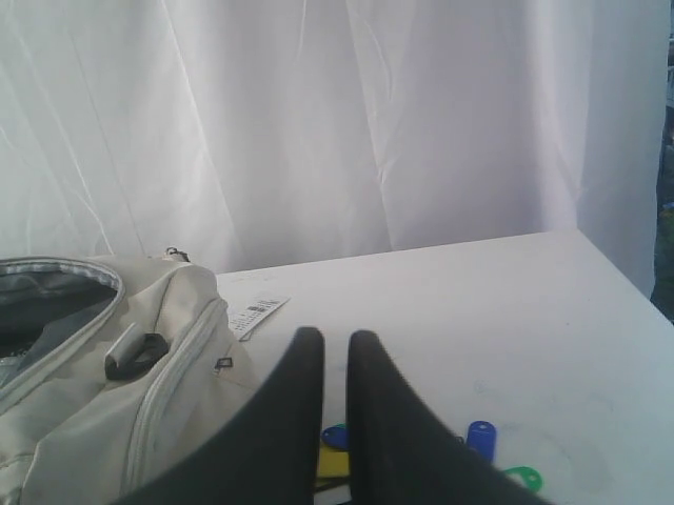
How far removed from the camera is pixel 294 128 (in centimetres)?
74.8

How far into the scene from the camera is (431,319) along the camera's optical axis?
585mm

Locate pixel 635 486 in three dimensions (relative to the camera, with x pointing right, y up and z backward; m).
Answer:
(0.205, -0.175, -0.358)

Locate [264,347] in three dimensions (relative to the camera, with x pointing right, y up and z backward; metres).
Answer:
(-0.080, -0.134, -0.594)

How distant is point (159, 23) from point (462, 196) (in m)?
0.489

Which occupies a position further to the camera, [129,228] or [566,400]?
[129,228]

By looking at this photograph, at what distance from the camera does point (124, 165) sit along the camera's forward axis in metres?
0.782

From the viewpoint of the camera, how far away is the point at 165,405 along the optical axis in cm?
28.8

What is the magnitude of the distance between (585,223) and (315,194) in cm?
41.1

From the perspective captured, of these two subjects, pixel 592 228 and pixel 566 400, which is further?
pixel 592 228

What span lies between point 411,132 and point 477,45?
141 millimetres

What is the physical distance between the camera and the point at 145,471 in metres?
0.263

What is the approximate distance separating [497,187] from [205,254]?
1.542 ft

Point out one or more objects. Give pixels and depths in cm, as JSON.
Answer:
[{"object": "bag", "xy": [106, 421], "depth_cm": 25.9}, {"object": "paper label", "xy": [256, 314], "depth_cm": 66.3}, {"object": "key tags", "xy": [480, 438], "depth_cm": 41.1}]

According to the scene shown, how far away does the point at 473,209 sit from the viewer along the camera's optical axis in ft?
2.620

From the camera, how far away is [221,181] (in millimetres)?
788

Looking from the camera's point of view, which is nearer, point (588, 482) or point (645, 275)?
point (588, 482)

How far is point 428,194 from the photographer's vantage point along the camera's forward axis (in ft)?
2.594
